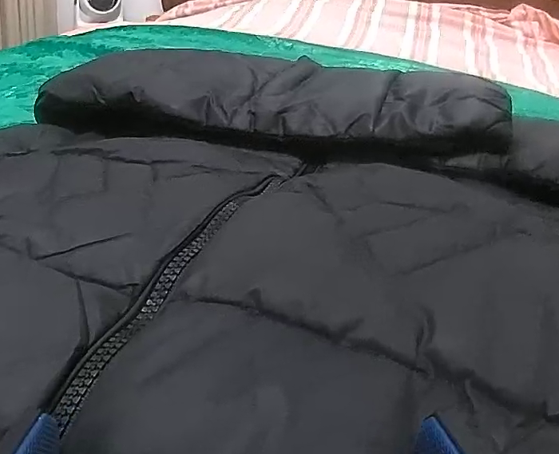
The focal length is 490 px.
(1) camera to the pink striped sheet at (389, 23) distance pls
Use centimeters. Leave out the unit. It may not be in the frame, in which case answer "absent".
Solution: 143.4
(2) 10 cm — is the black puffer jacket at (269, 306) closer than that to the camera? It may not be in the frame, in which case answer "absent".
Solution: no
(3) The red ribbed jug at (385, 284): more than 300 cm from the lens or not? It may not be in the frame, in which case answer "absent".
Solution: absent
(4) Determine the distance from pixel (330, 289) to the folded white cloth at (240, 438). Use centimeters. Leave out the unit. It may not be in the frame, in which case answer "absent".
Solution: absent
